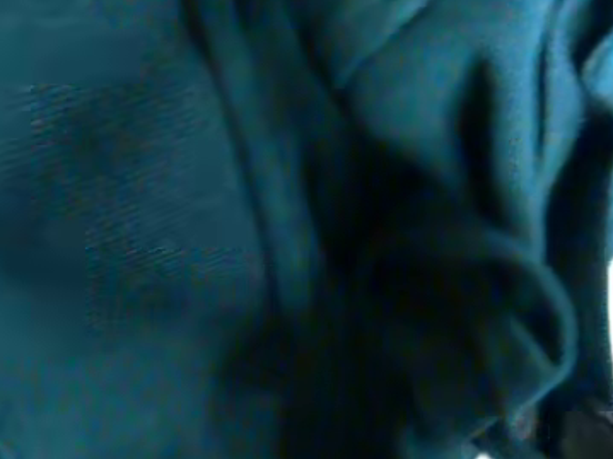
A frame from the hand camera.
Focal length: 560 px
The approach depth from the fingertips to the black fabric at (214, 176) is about 29 millimeters.
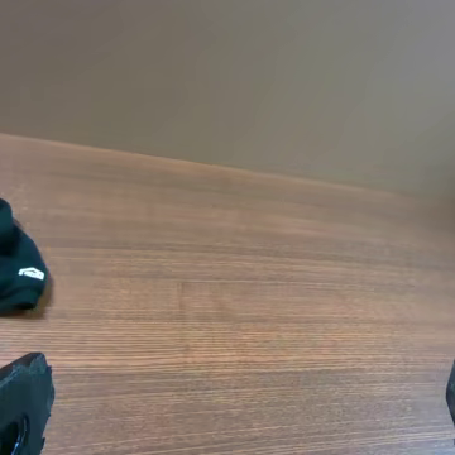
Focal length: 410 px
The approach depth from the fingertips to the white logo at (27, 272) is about 193 millimeters.
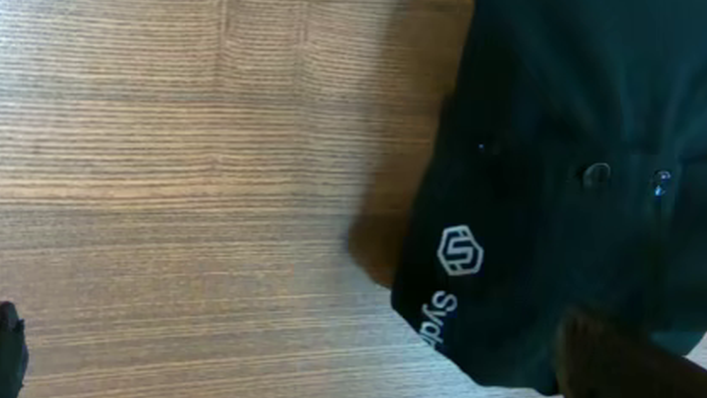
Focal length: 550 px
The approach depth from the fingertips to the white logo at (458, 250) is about 130 millimeters.
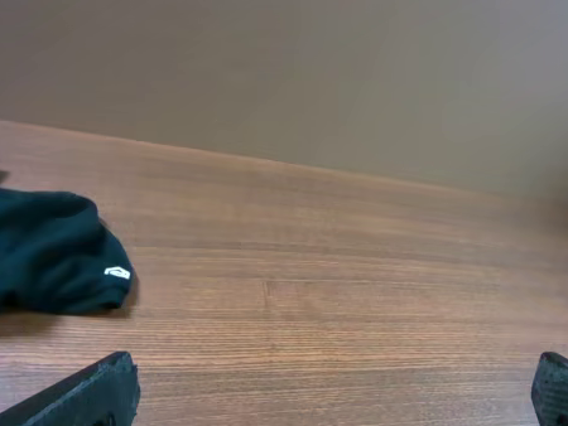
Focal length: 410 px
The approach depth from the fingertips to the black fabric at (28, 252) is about 172 millimeters.
